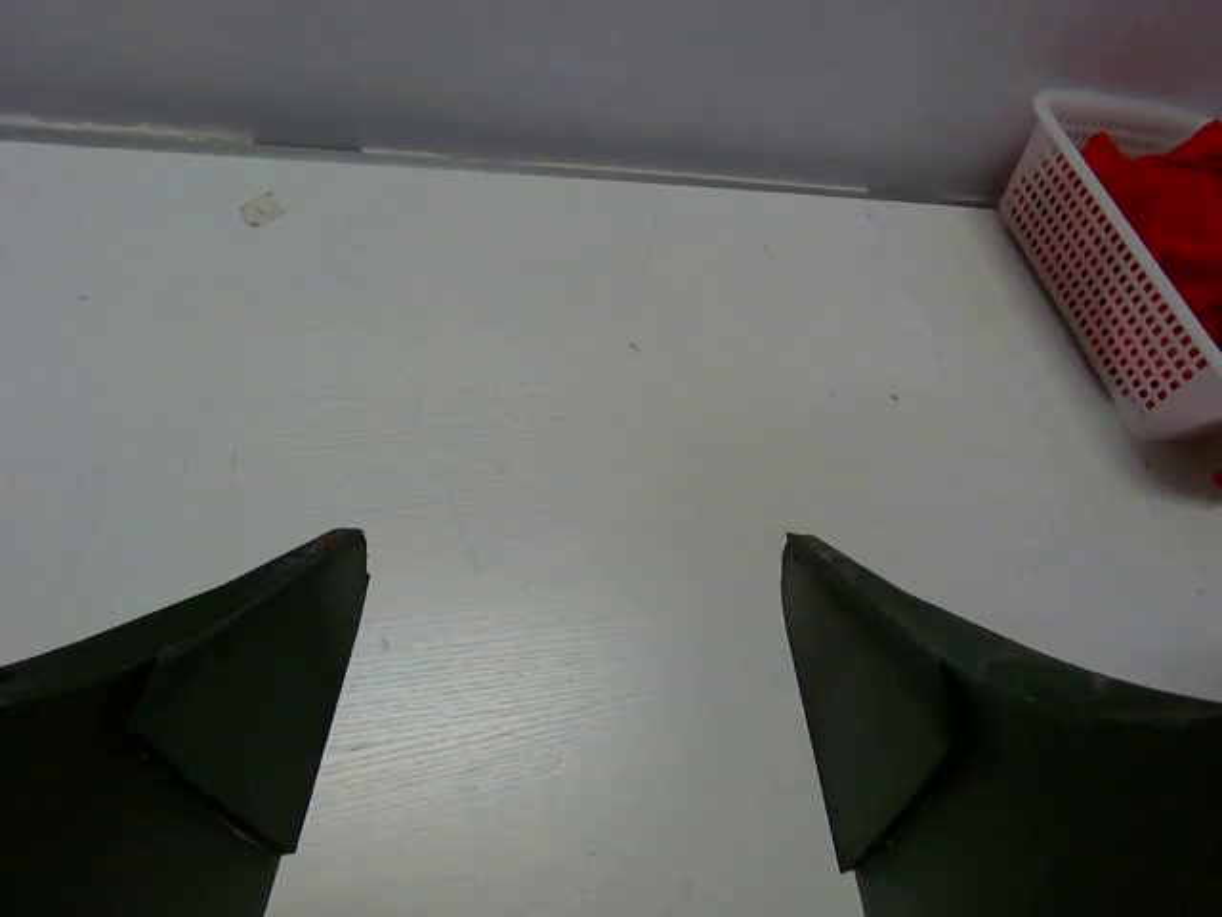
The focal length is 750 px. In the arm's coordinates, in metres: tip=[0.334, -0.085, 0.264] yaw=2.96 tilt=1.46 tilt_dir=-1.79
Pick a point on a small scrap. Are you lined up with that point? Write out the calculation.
Small scrap: pixel (262, 209)
Where the gripper would land if lowered vertically: (434, 778)
Offset right in the picture: about -0.157 m
Offset up in the picture: about 0.344 m
Picture right, in the arm's axes = (cos(yaw), sin(yaw)) = (cos(2.96), sin(2.96)) = (-0.984, 0.181)
Picture up, in the arm's axes = (-sin(yaw), cos(yaw)) = (-0.181, -0.984)
Move = offset right * picture right + offset up * picture up = -0.157 * (-0.984, 0.181) + 0.344 * (-0.181, -0.984) = (0.092, -0.367) m
New position = tip + move = (0.334, -0.085) + (0.092, -0.367) = (0.426, -0.452) m
Length of the move = sqrt(0.092^2 + (-0.367)^2) = 0.378 m
Lined up (within 0.02 m)? 0.378 >= 0.02, so no
